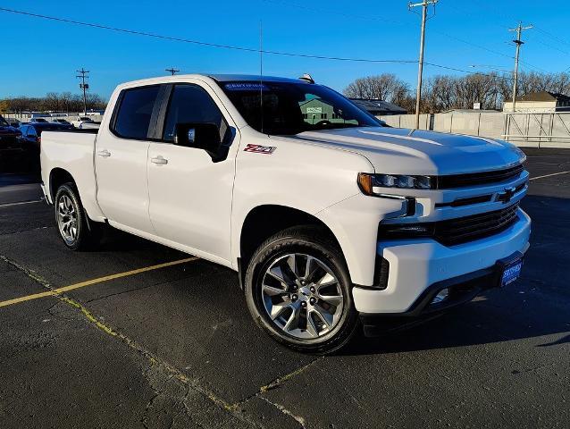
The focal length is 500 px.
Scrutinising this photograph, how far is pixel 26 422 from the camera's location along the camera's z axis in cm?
265

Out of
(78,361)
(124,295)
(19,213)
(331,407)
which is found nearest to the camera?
(331,407)

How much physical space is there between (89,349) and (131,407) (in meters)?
0.86

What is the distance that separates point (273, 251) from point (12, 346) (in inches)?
76.8

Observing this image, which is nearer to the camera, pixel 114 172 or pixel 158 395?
pixel 158 395

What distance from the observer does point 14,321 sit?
3.94 meters

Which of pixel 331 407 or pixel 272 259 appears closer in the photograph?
pixel 331 407

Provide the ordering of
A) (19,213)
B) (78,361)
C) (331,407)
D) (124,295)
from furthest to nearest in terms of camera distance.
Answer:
(19,213)
(124,295)
(78,361)
(331,407)

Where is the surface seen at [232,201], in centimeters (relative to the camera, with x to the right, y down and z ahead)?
(-38, -9, 366)

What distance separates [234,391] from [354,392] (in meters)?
0.71

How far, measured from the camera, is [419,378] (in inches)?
122

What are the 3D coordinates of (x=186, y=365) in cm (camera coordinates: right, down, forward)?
(-64, 98, 325)

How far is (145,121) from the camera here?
473 centimetres

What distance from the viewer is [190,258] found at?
5.64 m

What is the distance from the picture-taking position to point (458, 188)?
3.02 meters

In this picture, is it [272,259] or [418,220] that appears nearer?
[418,220]

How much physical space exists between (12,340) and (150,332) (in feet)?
3.18

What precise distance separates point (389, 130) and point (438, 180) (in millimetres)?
1332

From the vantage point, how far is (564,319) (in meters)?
3.99

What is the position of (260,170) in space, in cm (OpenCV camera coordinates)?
(-17, -31, 346)

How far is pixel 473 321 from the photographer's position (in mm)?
3959

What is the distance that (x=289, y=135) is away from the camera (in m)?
3.71

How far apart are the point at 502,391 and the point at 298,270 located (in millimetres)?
1427
